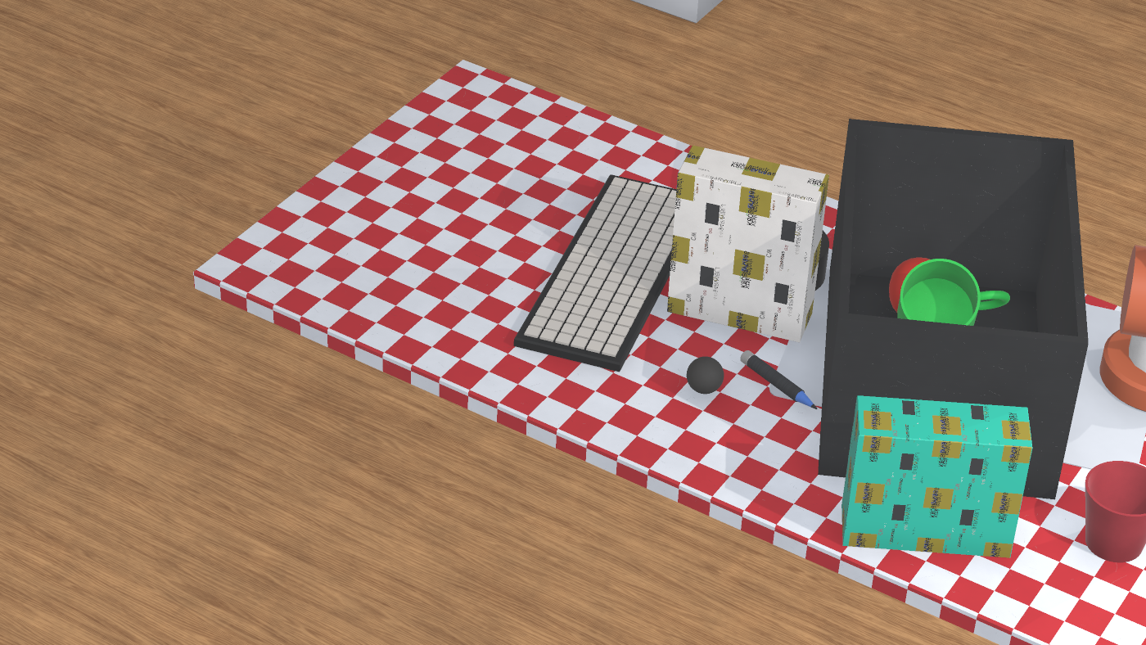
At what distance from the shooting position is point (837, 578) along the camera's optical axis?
3517mm

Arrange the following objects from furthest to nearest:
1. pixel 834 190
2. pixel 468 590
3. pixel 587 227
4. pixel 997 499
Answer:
pixel 834 190 → pixel 468 590 → pixel 587 227 → pixel 997 499

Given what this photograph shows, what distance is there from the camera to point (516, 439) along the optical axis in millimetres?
3724

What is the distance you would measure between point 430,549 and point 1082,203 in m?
1.405

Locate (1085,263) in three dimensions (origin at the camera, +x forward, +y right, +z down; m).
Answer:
(4.126, 0.854, -0.099)

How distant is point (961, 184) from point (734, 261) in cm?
28.9

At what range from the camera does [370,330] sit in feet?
9.524

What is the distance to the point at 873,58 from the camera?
4601mm

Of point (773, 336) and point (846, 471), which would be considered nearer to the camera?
point (846, 471)

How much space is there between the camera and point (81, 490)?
3.601 metres

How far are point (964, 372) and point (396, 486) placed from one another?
1.231 m

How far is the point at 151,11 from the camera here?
4.638 metres

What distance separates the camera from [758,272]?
9.417 feet

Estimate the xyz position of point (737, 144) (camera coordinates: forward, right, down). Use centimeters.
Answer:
(436.3, 29.0, -31.3)

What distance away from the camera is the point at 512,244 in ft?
9.990

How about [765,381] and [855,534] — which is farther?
[765,381]

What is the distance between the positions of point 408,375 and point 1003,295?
0.688 meters
